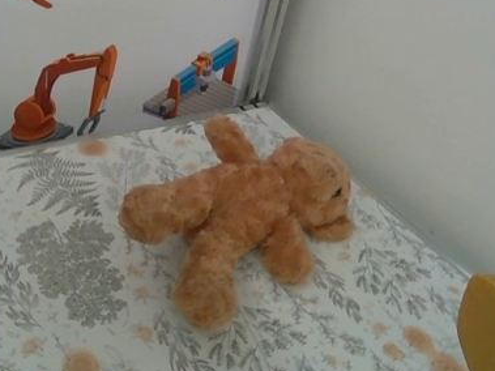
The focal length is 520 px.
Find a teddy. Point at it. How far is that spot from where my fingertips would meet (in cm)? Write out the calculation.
Where the fingertips would meet: at (200, 302), depth ≈ 9.4 cm
Teddy: at (243, 204), depth ≈ 57.4 cm
Forward = object depth - fingertip depth = 57.4 - 9.4 = 48.0 cm
Right of the fingertips ≈ 5.1 cm
Down from the fingertips ≈ 6.5 cm
Total distance = sqrt(forward^2 + right^2 + down^2) = sqrt(48.0^2 + 5.1^2 + 6.5^2) = 48.7 cm
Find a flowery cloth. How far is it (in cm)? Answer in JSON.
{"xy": [89, 348], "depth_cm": 47.8}
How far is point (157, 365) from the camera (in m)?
0.473
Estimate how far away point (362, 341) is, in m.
0.527
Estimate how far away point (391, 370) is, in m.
0.503
